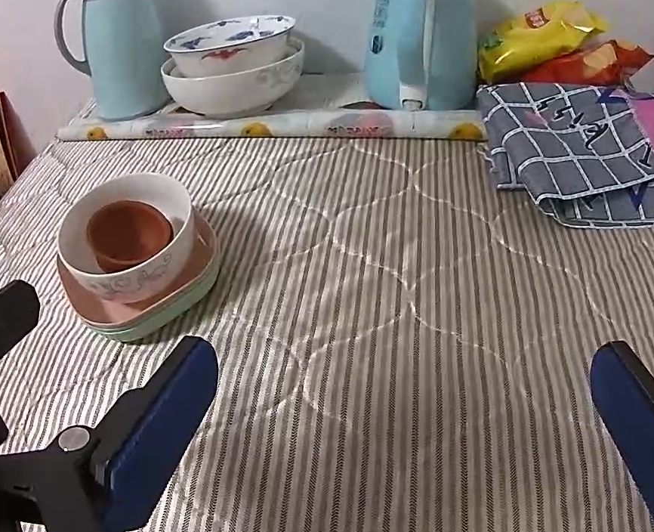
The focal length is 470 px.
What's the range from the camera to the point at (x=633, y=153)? 40.6cm
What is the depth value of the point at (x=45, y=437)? 30.7cm
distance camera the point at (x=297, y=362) 34.0cm
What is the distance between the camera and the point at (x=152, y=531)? 25.9cm
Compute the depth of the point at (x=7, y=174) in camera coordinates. 82.8cm
